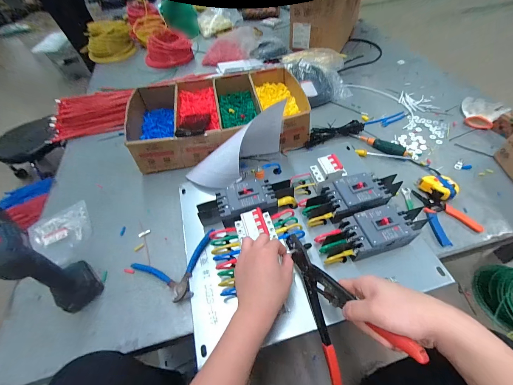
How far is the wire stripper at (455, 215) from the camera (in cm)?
58.1
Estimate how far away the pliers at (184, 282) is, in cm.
50.8
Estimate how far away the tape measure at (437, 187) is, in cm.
61.2
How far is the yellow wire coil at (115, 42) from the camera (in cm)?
128.1
